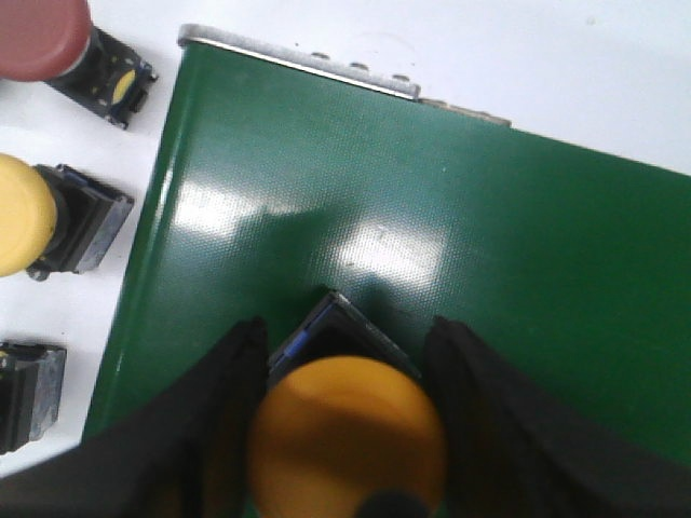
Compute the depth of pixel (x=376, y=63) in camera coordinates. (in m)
Approximately 0.244 m
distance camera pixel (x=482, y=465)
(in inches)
Approximately 2.4 in
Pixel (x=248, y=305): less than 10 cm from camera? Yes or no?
No
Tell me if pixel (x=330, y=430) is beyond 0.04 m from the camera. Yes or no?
Yes
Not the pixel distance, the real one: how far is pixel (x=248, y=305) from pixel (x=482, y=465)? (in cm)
Approximately 12.0 cm
